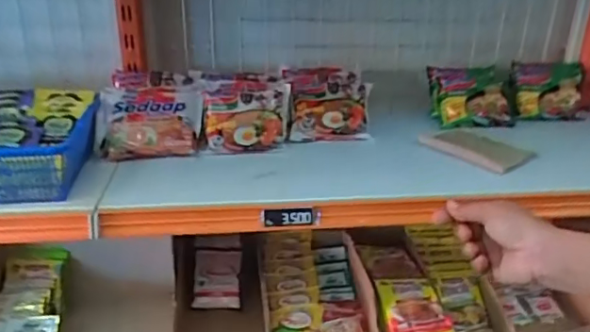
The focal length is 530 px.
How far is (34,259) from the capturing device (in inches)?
40.33

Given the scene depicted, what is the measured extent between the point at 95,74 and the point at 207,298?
1.641 ft

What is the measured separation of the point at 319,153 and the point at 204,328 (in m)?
0.379

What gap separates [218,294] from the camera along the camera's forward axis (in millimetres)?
1062

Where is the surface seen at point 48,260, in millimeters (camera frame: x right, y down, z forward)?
(-475, 183, 1023)

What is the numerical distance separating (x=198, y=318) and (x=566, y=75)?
2.857ft

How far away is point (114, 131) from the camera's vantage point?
2.701ft

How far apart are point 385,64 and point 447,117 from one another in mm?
187

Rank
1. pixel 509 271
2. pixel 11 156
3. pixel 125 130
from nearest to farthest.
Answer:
pixel 509 271
pixel 11 156
pixel 125 130

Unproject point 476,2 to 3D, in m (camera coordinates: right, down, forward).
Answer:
(0.372, -0.335, 1.087)

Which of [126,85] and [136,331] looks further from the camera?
[136,331]

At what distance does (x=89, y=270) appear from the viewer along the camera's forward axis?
102.9 cm

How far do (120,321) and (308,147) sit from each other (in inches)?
20.52

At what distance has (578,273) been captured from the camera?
46.0 centimetres

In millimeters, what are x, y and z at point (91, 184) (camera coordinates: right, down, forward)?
(-334, 30, 872)

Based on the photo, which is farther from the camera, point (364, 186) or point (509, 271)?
point (364, 186)

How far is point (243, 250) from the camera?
111.0 cm

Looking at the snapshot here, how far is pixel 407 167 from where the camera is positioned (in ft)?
3.352

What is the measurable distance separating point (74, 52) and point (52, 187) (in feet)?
1.403

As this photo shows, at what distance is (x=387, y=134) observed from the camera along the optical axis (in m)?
0.973

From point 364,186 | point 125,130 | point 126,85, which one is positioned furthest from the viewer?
point 364,186

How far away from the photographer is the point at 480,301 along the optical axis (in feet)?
3.450

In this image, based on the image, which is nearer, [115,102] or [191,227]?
[191,227]
